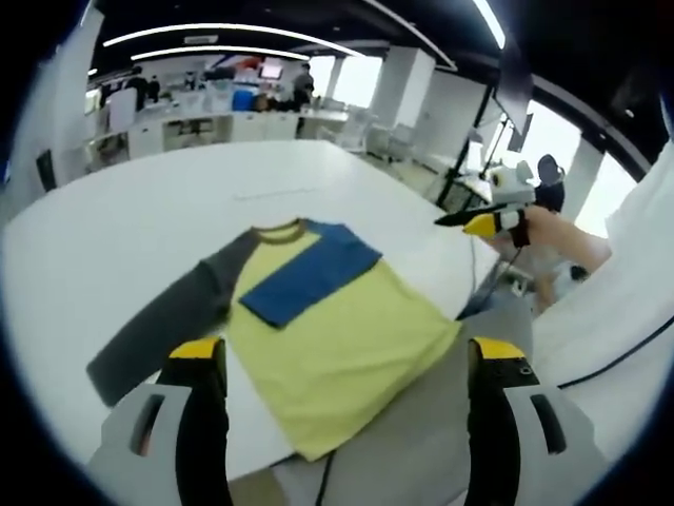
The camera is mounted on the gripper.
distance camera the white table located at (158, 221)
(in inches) Estimated at 15.8 in.
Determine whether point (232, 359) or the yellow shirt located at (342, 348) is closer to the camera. The closer one is point (232, 359).
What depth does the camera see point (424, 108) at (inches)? Roughly 170.3 in.
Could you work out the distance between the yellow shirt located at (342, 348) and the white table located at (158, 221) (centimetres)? That's roughly 51.1 cm.
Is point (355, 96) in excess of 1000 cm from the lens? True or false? false
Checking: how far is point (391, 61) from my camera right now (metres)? Looks like 3.332 m.
